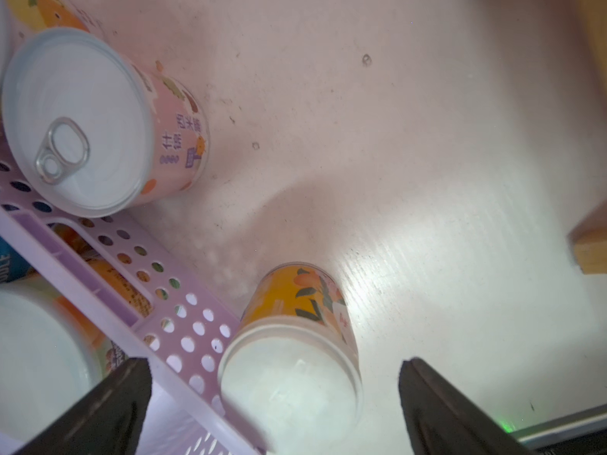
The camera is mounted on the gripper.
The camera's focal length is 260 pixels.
closest between the worktop at (441, 156) and the pink-labelled tin at (82, 124) = the pink-labelled tin
point (55, 162) to the worktop at (441, 156) straight line = 206 millimetres
depth to point (55, 162) = 114 millimetres
